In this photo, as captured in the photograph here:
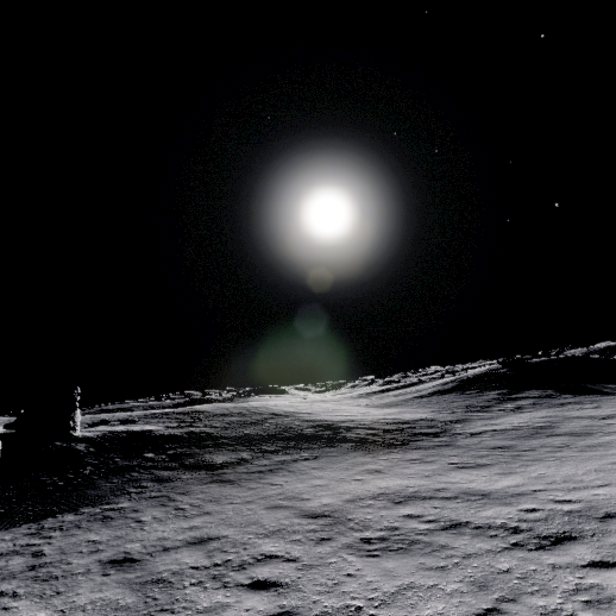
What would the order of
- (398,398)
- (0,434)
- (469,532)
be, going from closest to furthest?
(469,532) < (0,434) < (398,398)

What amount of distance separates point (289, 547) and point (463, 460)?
7783 millimetres

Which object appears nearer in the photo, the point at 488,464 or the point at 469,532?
the point at 469,532

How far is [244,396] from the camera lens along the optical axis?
177ft

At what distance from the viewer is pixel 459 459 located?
13784mm

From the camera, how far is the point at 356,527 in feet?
30.2

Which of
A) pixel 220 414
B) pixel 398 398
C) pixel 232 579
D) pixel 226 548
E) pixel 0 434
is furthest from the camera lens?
pixel 398 398

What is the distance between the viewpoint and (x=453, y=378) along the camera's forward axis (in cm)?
3898

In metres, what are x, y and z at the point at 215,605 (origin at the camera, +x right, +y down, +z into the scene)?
(-1.57, 5.16, 6.69)

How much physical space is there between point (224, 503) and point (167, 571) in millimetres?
4133

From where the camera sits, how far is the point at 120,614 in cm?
687

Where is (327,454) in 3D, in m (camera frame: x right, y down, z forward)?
(0.90, 6.60, 16.94)

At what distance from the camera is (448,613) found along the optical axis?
5.53m

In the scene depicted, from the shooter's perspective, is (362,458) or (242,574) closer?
(242,574)

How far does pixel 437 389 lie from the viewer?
3543cm

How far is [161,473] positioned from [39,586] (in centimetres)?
820

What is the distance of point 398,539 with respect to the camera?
824 cm

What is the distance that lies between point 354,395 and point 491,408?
29212mm

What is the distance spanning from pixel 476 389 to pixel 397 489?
23618 millimetres

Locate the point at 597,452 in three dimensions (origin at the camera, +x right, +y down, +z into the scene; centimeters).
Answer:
(938, 475, 1218)

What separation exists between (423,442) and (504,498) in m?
7.68

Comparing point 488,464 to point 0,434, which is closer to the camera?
point 488,464

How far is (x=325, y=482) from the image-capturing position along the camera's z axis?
13.1 m
